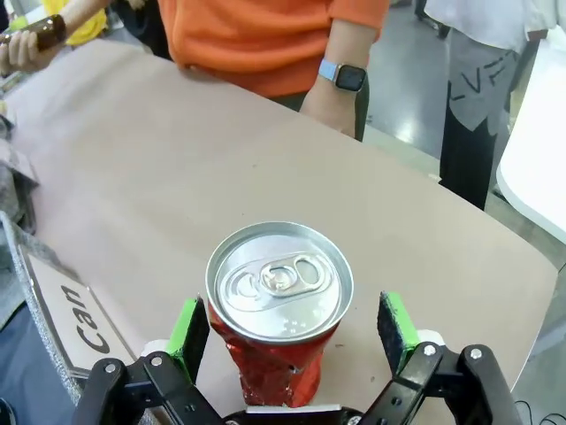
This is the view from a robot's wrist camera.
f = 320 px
As seen in the photo, which lies farther from the camera: the spot at pixel (323,393) or the red can at (279,309)?
Answer:
I think the spot at pixel (323,393).
depth from camera for the spot at pixel (107,237)
Use inches.
Answer:
11.1 inches.
Estimate depth: the spot at pixel (393,263). Use inches.
Answer:
Its depth is about 9.3 inches.
checking depth order, the spot at pixel (526,319) or the spot at pixel (195,73) nearer the camera?
Answer:
I'd say the spot at pixel (526,319).
Not the pixel distance, the real one: how far is the red can at (279,309) from the spot at pixel (195,73)? Use inches.
Answer:
approx 18.6 inches
Report the point-to-point distance between the spot at pixel (393,263) and the spot at pixel (107,237). Use inches.
Answer:
Somewhere around 10.4 inches.
what depth is the spot at pixel (246,212) at
Use inches.
Answer:
Approximately 11.1 inches.
The spot at pixel (27,344) is how far from the camera? Use inches.
Answer:
8.2 inches or so.
